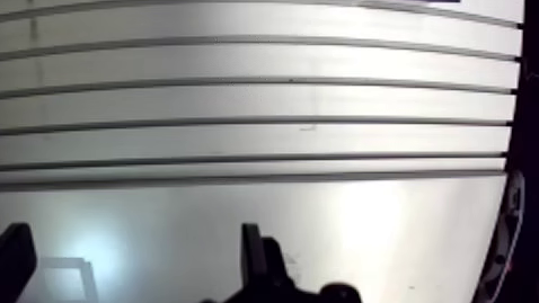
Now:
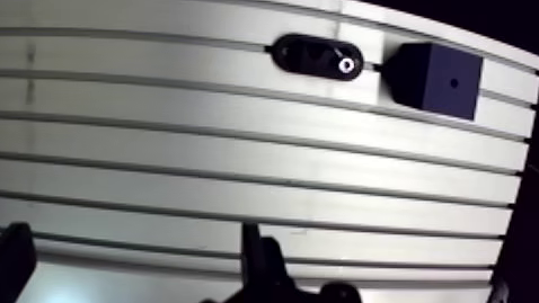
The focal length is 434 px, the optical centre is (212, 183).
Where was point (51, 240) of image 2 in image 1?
[68, 168]
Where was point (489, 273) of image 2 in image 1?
[503, 160]
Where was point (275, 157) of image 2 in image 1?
[275, 56]
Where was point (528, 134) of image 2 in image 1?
[520, 20]
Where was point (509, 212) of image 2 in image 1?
[513, 97]
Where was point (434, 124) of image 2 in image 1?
[425, 14]
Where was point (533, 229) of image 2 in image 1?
out of view
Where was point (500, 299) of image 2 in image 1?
[517, 187]
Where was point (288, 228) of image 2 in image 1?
[296, 124]
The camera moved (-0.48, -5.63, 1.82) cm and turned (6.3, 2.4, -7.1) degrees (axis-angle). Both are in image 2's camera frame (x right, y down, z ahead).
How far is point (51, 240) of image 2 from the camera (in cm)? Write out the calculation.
Same point in image 1: (68, 168)
Lens distortion: too large to triangulate
Depth by eye ≈ 51.6 cm
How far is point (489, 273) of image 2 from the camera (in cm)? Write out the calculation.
Same point in image 1: (503, 160)
Lens distortion: too large to triangulate
Depth by eye ≈ 55.9 cm
